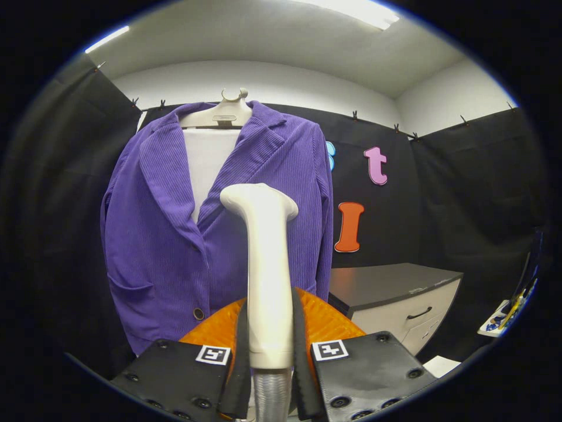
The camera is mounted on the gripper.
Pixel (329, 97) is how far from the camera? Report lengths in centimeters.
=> 153.2 centimeters
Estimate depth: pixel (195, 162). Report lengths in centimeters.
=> 30.0 centimeters
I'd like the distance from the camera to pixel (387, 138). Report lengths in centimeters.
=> 110.8 centimeters
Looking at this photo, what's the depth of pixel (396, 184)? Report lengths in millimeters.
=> 1065 millimeters
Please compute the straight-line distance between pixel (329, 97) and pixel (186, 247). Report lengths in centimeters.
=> 196.8 centimeters
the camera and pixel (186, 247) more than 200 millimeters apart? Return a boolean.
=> true
